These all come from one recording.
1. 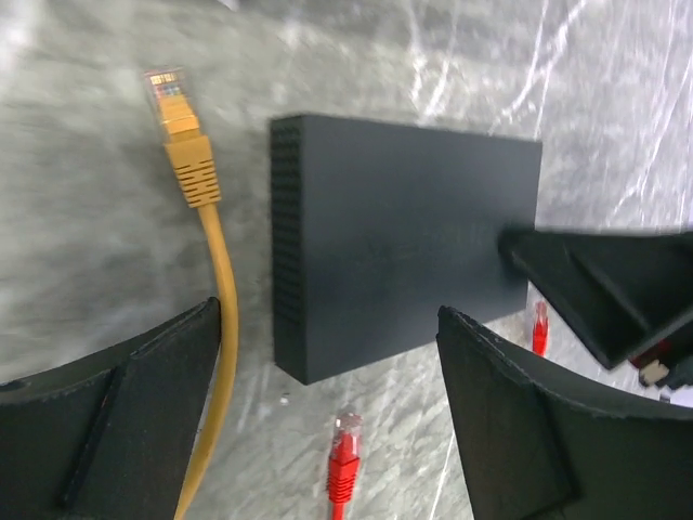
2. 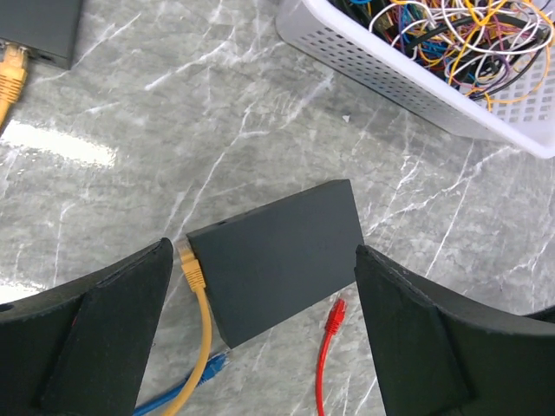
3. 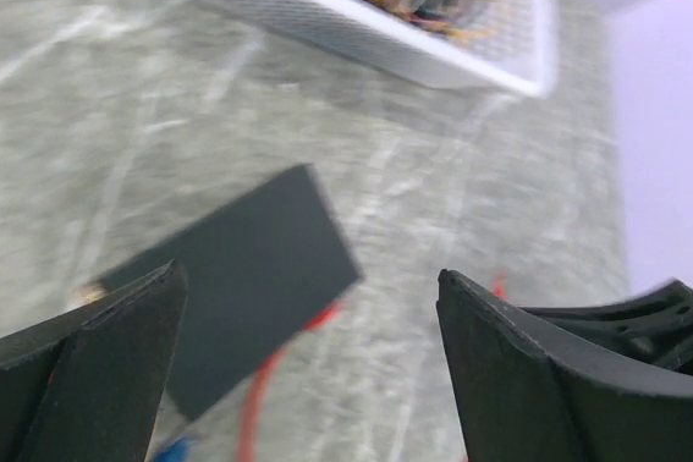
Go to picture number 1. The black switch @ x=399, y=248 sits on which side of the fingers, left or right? It's right for the black switch @ x=399, y=248.
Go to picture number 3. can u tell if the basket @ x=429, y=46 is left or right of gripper I'd say right.
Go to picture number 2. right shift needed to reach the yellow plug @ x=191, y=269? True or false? False.
